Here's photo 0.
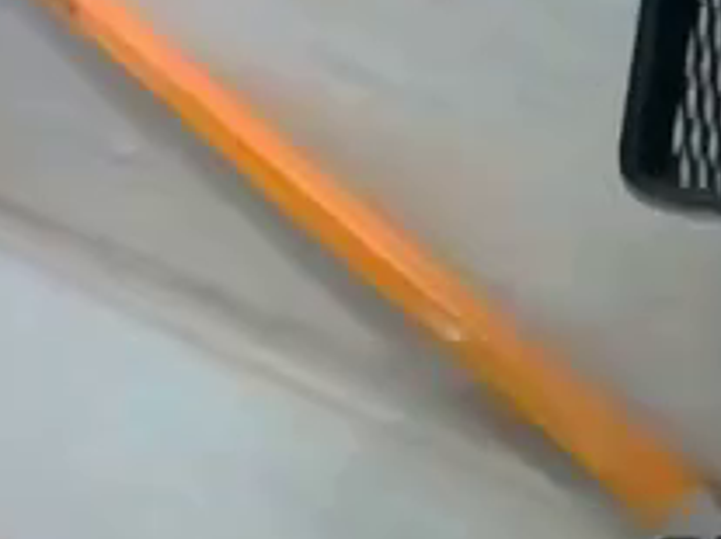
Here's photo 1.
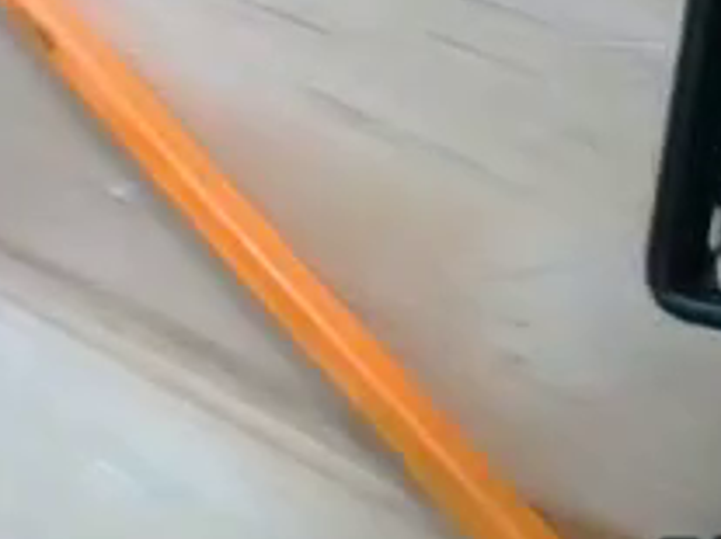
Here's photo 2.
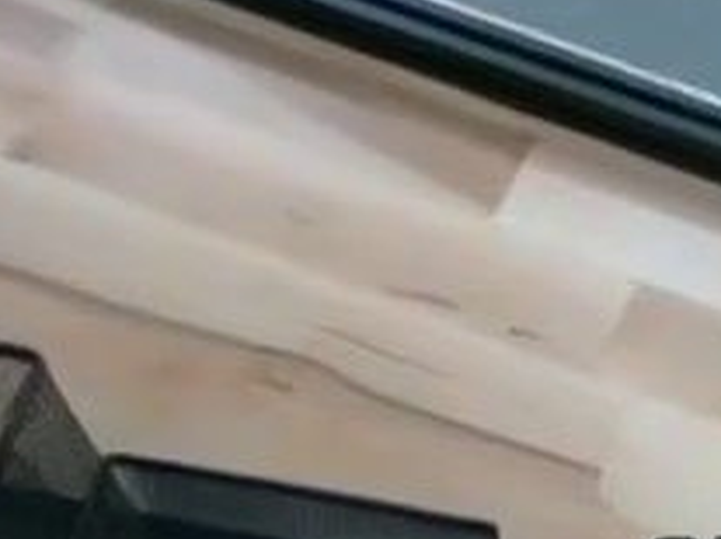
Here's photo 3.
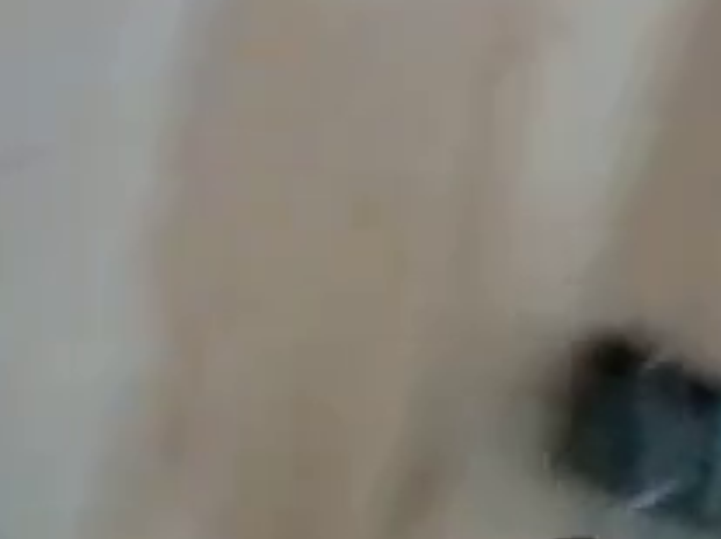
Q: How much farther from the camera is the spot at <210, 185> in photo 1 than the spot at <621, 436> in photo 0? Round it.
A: 3 centimeters
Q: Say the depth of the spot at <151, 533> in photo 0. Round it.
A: Roughly 17 centimeters
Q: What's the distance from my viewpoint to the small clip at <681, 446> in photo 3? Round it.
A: Roughly 15 centimeters
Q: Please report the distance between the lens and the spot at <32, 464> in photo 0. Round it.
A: Roughly 19 centimeters
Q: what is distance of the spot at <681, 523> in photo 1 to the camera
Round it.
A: Roughly 11 centimeters
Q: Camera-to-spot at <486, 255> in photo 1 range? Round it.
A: Roughly 13 centimeters
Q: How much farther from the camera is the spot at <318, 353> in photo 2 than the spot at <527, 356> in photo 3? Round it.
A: 23 centimeters
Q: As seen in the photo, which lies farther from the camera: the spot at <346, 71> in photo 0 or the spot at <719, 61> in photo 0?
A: The spot at <346, 71> in photo 0
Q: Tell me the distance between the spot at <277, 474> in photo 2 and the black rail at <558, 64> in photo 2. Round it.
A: Roughly 18 centimeters
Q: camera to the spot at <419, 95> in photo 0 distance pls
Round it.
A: Roughly 14 centimeters
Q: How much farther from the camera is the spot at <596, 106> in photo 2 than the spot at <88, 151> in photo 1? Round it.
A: 24 centimeters
